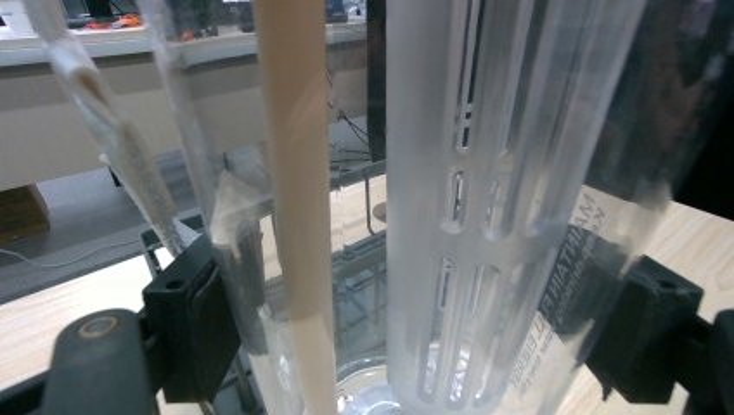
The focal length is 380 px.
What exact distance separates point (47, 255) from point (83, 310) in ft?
4.92

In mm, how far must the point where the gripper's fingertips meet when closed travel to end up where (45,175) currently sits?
1622

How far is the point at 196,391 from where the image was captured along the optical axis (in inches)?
2.81

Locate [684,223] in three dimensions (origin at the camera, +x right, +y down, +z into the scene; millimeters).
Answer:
(337, 17, 395)

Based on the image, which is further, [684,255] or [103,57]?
[103,57]

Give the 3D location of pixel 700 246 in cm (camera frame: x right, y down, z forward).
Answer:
(32.5, 3.8, 36.3)

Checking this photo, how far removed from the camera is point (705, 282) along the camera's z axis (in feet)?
1.05

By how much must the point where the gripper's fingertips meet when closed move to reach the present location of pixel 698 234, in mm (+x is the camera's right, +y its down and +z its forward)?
(328, 20, 266)

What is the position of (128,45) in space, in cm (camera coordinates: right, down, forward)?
(-81.0, -55.2, 126.6)

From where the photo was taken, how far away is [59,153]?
1.28 meters

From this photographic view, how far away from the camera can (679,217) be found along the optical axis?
405mm

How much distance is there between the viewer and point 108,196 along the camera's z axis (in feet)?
5.95

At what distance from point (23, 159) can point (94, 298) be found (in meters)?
1.30

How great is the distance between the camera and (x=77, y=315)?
0.980ft

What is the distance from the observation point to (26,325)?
29.0 centimetres

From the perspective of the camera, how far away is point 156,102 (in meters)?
1.39

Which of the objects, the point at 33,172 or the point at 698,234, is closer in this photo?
the point at 698,234

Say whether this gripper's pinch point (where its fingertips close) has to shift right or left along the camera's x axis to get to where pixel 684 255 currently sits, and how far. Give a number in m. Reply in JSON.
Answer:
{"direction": "right", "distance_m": 0.290}

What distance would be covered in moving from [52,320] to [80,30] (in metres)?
1.42

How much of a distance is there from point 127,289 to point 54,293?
6.1 centimetres

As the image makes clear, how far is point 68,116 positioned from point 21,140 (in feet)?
0.50

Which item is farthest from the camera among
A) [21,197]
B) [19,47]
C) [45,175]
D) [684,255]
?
[21,197]

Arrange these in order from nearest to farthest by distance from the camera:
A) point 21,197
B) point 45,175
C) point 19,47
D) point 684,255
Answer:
point 684,255
point 19,47
point 45,175
point 21,197

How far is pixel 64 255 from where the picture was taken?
142.3cm

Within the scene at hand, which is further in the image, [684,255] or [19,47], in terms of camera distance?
[19,47]

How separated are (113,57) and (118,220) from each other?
71.6 cm
